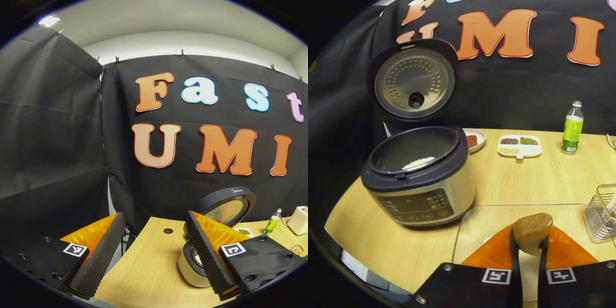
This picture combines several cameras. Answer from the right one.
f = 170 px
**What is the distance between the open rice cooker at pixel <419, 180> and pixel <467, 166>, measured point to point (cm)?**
9.9 cm

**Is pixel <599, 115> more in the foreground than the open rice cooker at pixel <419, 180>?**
No

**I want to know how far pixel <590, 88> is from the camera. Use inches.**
20.9 in

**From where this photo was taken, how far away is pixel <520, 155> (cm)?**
53.5 cm

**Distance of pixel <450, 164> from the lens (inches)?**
10.6 in

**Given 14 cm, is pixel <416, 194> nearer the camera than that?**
No

